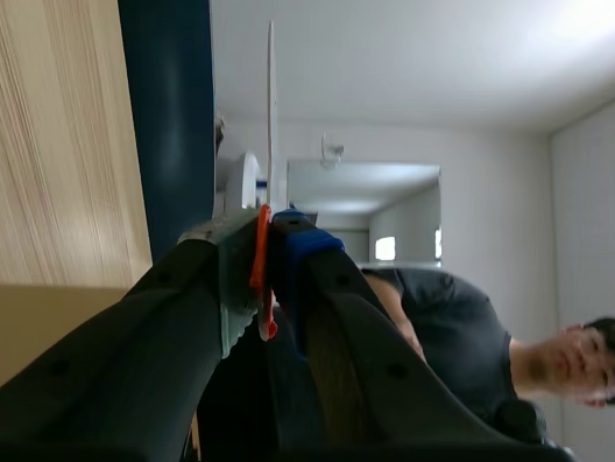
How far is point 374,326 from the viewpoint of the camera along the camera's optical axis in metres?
0.076

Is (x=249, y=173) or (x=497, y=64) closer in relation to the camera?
(x=497, y=64)

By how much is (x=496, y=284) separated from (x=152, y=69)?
2582 millimetres

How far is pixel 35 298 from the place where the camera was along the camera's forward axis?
198 mm

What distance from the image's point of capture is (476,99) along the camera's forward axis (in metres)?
2.330

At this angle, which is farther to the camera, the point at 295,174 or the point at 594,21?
the point at 295,174

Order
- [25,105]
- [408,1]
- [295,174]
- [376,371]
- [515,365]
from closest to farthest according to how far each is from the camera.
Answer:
[376,371], [25,105], [515,365], [408,1], [295,174]

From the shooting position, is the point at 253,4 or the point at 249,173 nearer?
the point at 253,4

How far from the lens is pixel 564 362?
1010 millimetres

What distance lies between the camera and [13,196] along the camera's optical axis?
0.281 m

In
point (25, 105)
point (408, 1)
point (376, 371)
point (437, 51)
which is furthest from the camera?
point (437, 51)

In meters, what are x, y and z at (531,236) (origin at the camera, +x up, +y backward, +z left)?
(-0.031, -2.711, -1.345)

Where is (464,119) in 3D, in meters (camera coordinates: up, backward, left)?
(0.646, -2.608, -0.908)

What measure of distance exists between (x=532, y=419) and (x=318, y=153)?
79.21 inches

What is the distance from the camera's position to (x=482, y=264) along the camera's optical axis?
2.699 meters

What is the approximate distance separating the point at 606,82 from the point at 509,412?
1.799 meters

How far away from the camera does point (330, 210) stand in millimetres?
3010

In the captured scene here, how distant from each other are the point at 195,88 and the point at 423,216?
245.4 cm

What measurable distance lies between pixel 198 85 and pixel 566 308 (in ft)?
8.764

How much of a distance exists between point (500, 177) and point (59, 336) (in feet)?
9.457

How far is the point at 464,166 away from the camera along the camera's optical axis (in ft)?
9.000

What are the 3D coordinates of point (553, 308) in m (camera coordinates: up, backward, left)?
(-0.457, -2.677, -1.455)

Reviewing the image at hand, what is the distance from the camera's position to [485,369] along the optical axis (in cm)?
107.1
